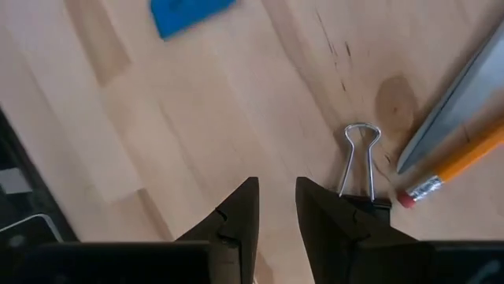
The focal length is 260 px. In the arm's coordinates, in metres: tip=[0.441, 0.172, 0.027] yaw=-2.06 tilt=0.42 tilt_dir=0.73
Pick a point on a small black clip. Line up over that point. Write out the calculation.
Small black clip: pixel (364, 196)
Spot straight below the gripper: (295, 171)
Error right in the image ≈ 0.032 m
Error up in the image ≈ -0.010 m
Image right, in the arm's axes = (cos(yaw), sin(yaw)) = (cos(-2.06), sin(-2.06)) = (-0.470, -0.883)
Image up, in the arm's axes = (-sin(yaw), cos(yaw)) = (0.883, -0.470)
Move = error right * image right + error up * image up = 0.032 * (-0.470, -0.883) + (-0.010) * (0.883, -0.470) = (-0.024, -0.024) m
New position = tip + move = (0.441, 0.172) + (-0.024, -0.024) = (0.417, 0.148) m
Length of the move = sqrt((-0.024)^2 + (-0.024)^2) = 0.034 m
Lined up before the move (within 0.02 m)? 0.034 >= 0.02, so no
